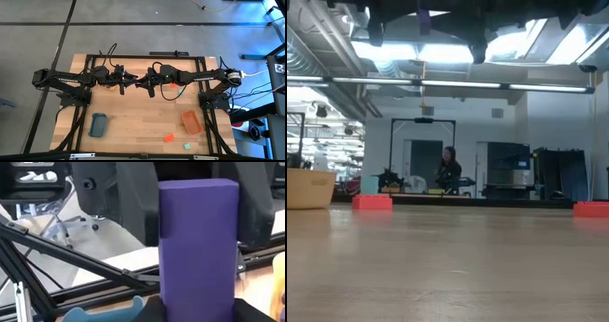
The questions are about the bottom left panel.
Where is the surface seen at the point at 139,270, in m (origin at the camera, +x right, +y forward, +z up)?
(-0.005, 0.608, -0.061)

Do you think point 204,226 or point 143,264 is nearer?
point 204,226

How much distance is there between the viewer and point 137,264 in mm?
664

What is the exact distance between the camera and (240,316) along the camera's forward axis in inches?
3.30

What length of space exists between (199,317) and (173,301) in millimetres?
11

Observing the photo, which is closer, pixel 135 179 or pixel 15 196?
pixel 135 179

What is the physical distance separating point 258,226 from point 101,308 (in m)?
0.533

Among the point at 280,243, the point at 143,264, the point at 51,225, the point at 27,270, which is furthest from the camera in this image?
the point at 51,225

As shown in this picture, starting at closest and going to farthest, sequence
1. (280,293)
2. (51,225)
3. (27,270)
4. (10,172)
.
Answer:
(10,172)
(280,293)
(27,270)
(51,225)

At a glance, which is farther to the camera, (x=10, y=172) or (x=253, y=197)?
(x=10, y=172)

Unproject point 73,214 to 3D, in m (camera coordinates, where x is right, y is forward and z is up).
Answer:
(-0.780, 3.438, 0.307)

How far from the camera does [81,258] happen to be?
549mm

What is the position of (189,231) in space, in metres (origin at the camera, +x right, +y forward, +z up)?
(0.015, 0.088, 0.003)

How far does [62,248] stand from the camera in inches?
21.60

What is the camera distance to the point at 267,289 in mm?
460

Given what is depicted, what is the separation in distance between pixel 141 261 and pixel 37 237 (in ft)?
0.768

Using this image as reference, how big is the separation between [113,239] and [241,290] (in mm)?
2290

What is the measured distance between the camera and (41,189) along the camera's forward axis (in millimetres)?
164

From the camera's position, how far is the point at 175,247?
0.090 meters

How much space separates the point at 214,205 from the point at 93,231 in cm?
300.2

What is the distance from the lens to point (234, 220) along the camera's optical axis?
0.289ft

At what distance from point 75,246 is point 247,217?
2.892 metres

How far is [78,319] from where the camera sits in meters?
0.524
